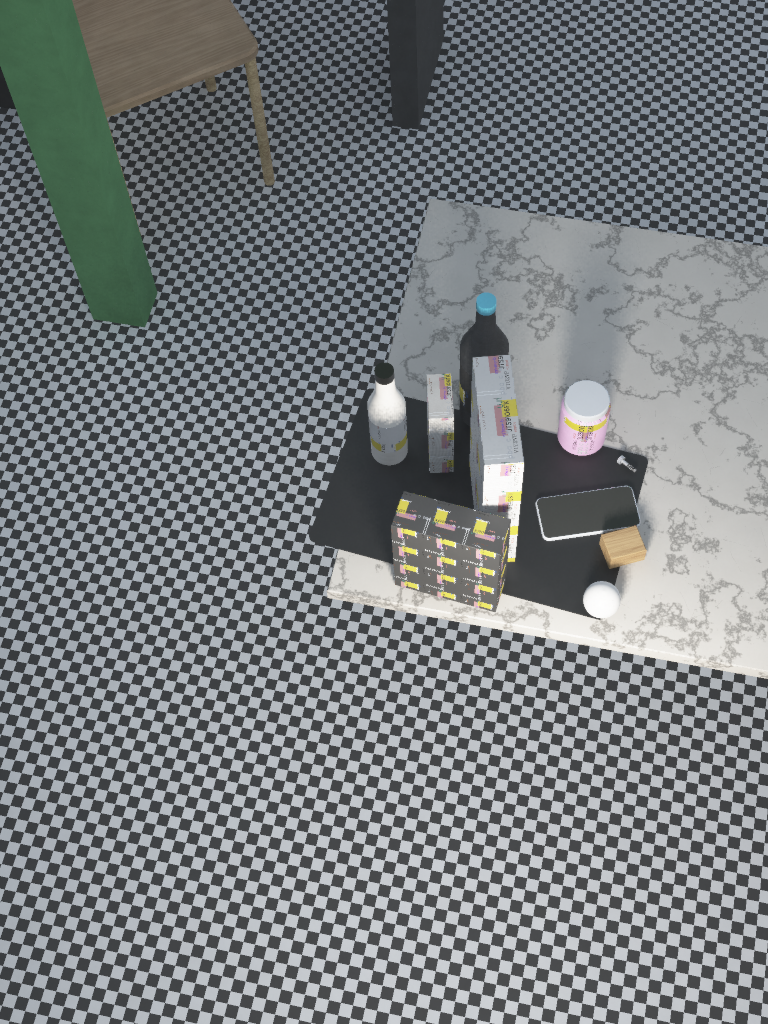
Would you say the block at (622,547) sits under 4 metres away from the camera? True or false?
Answer: True
Let me know whether the bottle at (387,418) is farther from the camera than 1 metre. True or false?
Answer: True
Farther one, the box at (496,442) or point (12,202)?
Answer: Looks like point (12,202).
Does point (537,460) fall at a range of less than 5.7 metres from the camera? True or false?
Answer: True
Looking at this photo, what's the depth of point (597,502) in meters?
Answer: Depth: 2.27 metres.
From the viewpoint of this shot, is point (459,895) under 2.2 metres away? True or false?
Answer: False
